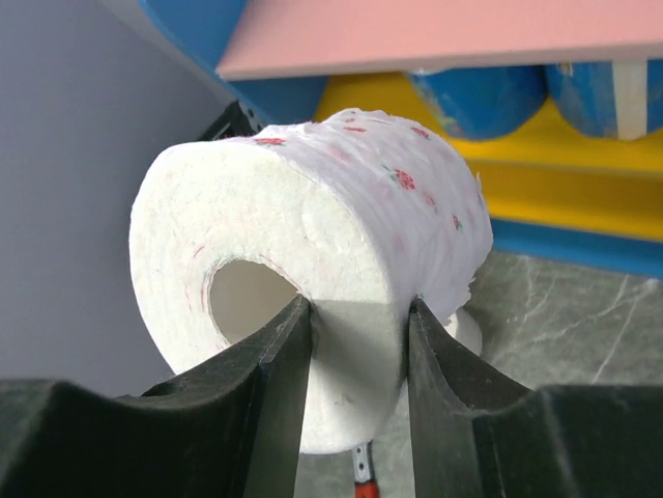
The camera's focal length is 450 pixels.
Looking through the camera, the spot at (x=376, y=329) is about 12.7 centimeters away.
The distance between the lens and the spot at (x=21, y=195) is 70.6 centimeters.
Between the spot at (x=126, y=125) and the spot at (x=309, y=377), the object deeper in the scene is the spot at (x=126, y=125).
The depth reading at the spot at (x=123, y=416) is 4.5 centimeters.
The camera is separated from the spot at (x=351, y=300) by 12.9 centimeters.
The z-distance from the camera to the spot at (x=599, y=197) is 43.7 centimeters.
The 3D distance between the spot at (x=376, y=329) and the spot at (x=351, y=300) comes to 1.1 centimeters.
